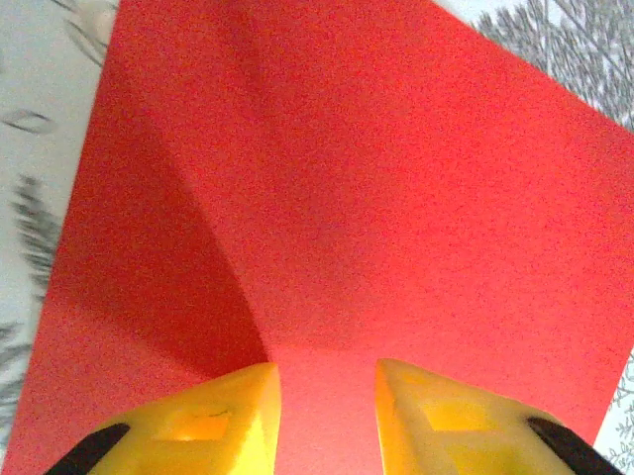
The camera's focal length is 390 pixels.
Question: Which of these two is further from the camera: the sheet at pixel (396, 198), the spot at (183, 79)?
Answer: the sheet at pixel (396, 198)

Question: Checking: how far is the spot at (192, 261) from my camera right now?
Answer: 8.1 cm

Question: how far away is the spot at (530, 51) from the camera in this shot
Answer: 10.2 cm

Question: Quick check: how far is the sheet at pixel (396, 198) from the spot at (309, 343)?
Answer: 4.2 cm

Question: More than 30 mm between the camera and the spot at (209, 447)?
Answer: yes

